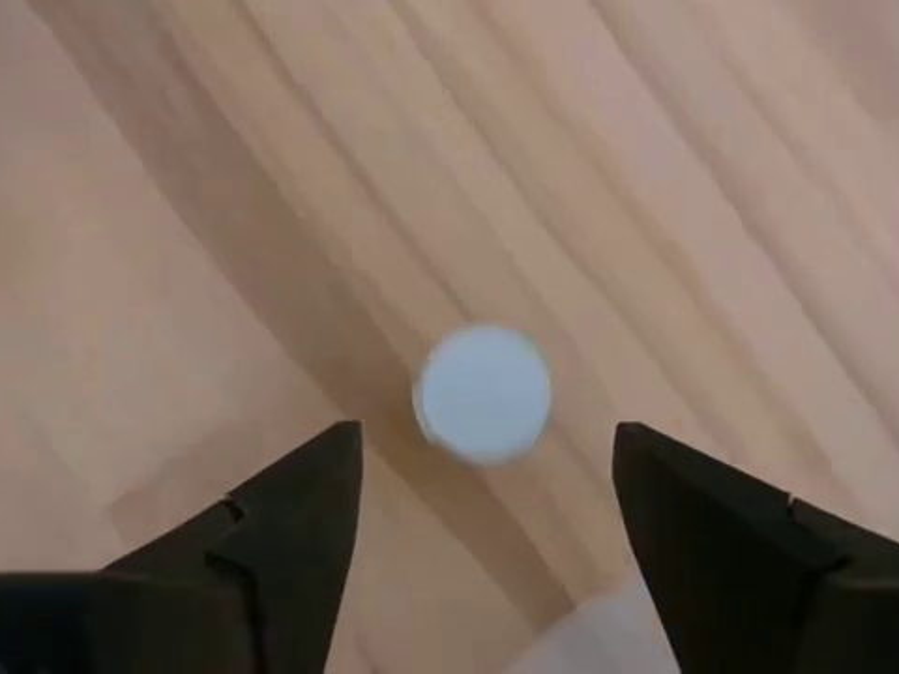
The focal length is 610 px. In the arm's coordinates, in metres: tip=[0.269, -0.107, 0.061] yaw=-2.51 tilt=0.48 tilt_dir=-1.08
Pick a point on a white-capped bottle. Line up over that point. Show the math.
White-capped bottle: pixel (480, 395)
Going straight down, the gripper lands at: (489, 444)
Error right in the image: about -0.002 m
Error up in the image: about 0.009 m
Image right, in the arm's axes = (cos(yaw), sin(yaw)) = (cos(-2.51), sin(-2.51)) = (-0.807, -0.590)
Image up, in the arm's axes = (-sin(yaw), cos(yaw)) = (0.590, -0.807)
Move = error right * image right + error up * image up = -0.002 * (-0.807, -0.590) + 0.009 * (0.590, -0.807) = (0.007, -0.006) m
Goal = tip + move = (0.269, -0.107) + (0.007, -0.006) = (0.276, -0.113) m
Length of the move = sqrt(0.007^2 + (-0.006)^2) = 0.009 m
Lined up to begin with (within 0.02 m)? 0.009 < 0.02, so yes
